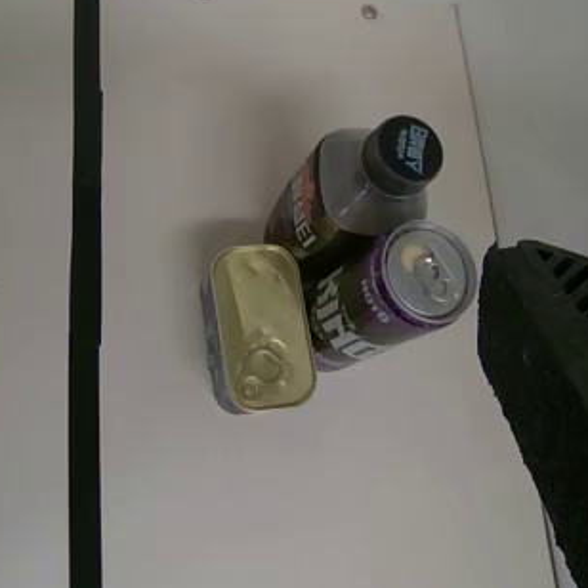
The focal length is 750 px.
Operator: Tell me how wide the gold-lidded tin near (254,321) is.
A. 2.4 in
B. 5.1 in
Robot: A.
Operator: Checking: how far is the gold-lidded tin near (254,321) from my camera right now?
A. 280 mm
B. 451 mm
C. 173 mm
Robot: B.
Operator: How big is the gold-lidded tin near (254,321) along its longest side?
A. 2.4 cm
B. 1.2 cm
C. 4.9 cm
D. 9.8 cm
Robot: D.
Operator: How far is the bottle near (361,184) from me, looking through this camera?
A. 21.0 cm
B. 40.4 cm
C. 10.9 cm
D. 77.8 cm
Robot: B.
